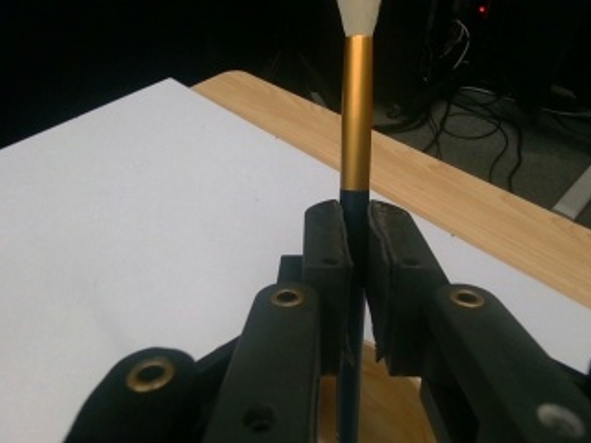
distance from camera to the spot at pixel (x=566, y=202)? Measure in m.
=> 1.238 m
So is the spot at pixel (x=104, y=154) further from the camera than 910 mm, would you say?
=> no
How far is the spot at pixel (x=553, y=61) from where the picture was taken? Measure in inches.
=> 49.7 in
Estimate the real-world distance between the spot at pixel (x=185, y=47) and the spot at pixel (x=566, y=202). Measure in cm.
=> 124.7 cm
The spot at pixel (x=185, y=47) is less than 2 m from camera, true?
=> yes
